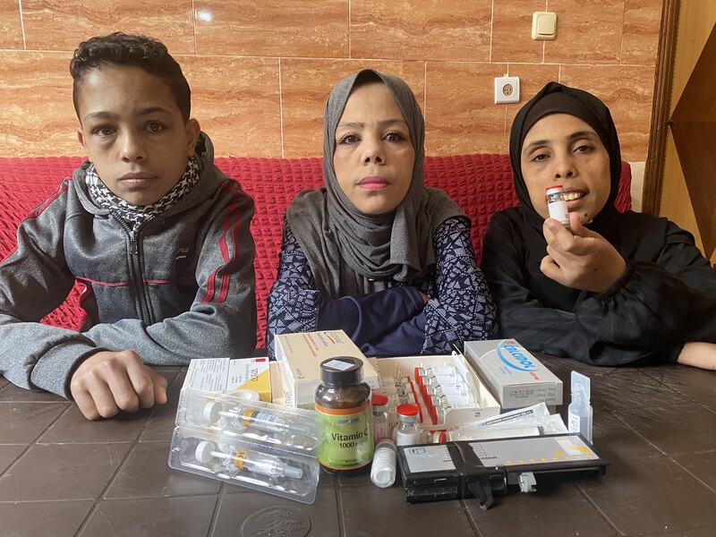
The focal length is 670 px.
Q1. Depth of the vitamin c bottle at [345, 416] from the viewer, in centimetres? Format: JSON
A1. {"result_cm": 65.6}

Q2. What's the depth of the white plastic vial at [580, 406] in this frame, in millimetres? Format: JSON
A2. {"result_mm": 721}

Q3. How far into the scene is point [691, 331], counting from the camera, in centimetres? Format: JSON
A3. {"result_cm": 99.0}

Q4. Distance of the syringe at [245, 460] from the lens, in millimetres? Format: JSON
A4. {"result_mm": 678}

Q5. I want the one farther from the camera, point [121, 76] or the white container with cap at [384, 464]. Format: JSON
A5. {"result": "point [121, 76]"}

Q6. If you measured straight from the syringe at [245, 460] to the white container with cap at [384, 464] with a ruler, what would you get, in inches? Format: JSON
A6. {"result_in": 5.6}

